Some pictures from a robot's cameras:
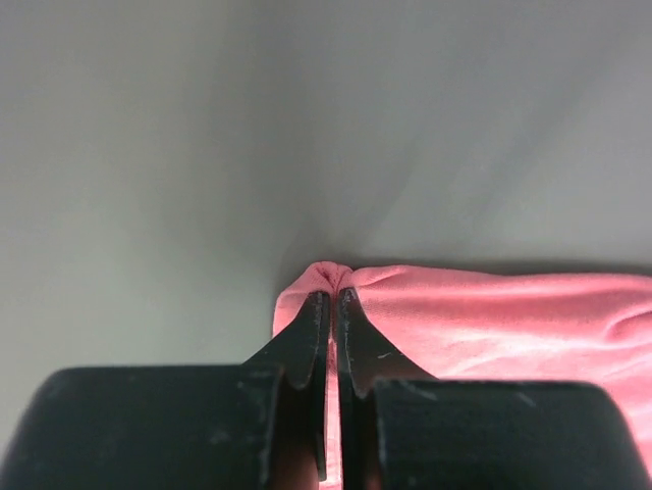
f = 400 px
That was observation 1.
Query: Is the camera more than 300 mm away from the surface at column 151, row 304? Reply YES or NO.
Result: NO
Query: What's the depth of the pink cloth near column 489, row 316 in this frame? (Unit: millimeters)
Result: About 151 mm
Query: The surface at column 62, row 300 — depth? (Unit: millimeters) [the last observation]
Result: About 153 mm
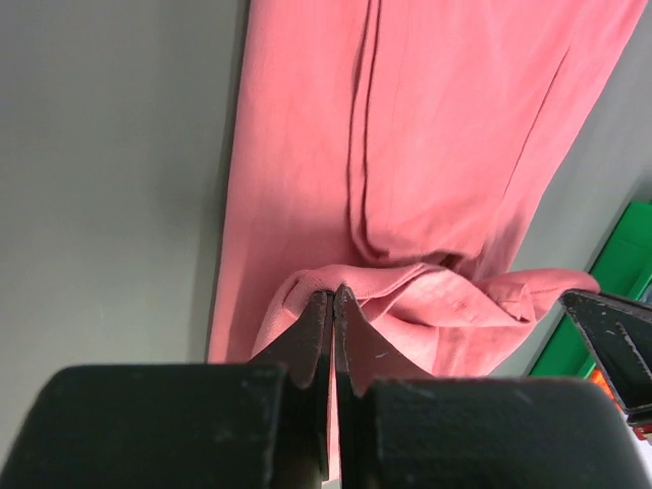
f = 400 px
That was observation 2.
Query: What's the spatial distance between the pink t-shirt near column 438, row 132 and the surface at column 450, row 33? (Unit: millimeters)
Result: About 45 mm
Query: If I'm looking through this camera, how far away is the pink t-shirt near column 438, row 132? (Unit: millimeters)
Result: About 199 mm
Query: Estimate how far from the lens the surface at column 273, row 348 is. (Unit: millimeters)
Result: About 88 mm
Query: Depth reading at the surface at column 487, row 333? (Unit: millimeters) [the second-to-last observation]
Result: About 154 mm
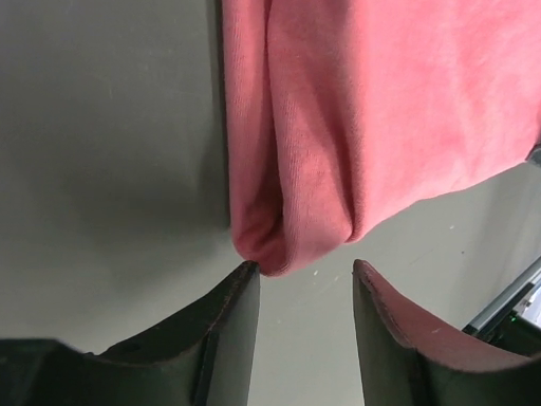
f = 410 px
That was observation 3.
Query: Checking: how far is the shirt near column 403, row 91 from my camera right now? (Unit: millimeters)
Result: About 162 mm
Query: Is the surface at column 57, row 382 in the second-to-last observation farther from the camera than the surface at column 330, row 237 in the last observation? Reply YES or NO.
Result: NO
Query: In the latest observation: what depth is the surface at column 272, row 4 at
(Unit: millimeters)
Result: About 121 mm
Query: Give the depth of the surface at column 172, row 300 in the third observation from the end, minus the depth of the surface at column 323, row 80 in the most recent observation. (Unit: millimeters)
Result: 24 mm
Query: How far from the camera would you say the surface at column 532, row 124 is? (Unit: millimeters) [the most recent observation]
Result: About 260 mm
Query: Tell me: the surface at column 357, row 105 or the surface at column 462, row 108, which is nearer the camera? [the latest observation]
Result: The surface at column 357, row 105
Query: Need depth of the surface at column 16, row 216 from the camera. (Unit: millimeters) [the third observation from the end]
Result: About 135 mm
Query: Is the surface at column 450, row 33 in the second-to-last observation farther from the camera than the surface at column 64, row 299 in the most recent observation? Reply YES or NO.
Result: YES
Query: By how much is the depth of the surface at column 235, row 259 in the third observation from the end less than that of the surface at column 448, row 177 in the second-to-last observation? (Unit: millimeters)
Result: 77 mm
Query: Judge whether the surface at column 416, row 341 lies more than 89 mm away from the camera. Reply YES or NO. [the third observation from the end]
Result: YES
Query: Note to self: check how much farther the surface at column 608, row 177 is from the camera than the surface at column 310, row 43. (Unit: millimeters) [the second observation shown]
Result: About 256 mm
